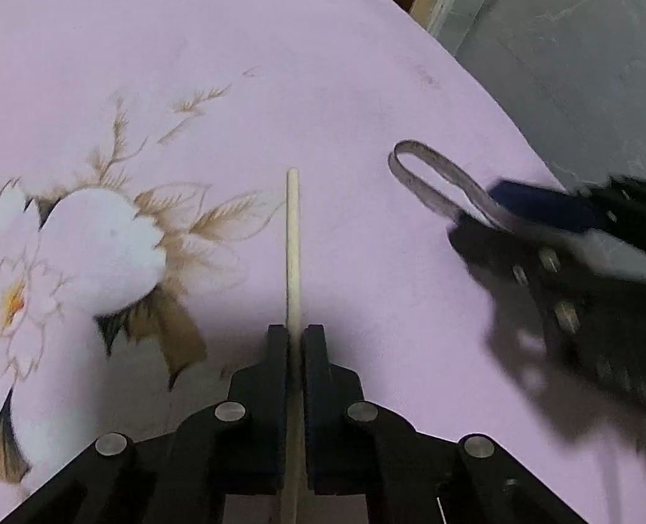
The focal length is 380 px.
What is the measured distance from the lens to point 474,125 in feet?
0.66

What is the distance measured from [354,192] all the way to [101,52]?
152 millimetres

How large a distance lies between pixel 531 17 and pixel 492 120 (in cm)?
65.7

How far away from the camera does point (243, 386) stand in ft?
0.30

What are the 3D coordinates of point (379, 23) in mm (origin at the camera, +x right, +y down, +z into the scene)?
(44, -170, 232)

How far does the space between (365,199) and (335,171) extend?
1.7 centimetres

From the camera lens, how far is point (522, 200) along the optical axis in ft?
0.53

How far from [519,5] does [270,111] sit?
0.79 metres

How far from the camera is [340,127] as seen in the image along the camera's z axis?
0.17m

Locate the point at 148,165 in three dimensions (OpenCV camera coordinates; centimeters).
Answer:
(-6.8, -3.7, 13.4)

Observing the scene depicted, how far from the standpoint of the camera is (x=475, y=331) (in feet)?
0.47

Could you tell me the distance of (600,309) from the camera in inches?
3.95

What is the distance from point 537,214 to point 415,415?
0.358ft

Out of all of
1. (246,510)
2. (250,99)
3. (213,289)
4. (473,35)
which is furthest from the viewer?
(473,35)

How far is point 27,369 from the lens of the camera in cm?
9.1

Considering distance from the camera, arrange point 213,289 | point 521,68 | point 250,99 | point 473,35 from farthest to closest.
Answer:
point 473,35 → point 521,68 → point 250,99 → point 213,289

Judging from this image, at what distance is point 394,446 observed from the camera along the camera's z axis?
6.7 cm

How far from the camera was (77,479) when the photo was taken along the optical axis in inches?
2.01

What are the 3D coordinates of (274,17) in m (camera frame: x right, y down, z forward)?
(-0.028, -0.153, 0.202)

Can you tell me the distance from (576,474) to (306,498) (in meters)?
0.13

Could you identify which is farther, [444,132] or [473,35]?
[473,35]

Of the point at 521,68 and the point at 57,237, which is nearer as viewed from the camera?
the point at 57,237
